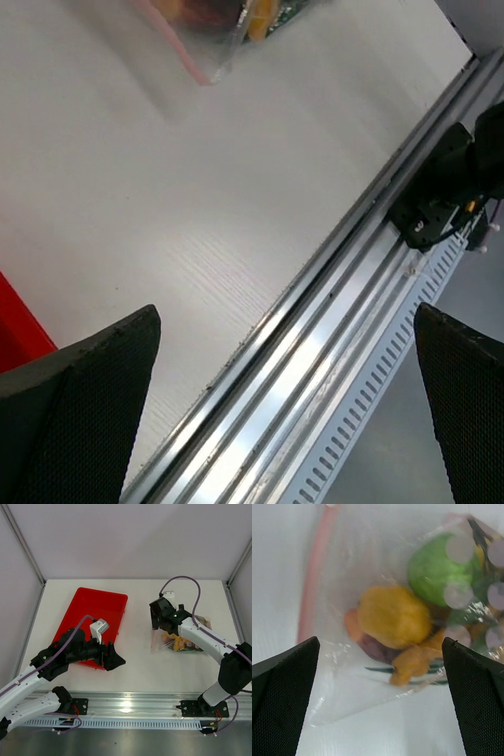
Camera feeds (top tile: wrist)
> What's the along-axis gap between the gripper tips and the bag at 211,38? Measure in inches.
13.3in
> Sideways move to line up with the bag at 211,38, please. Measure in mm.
73mm left
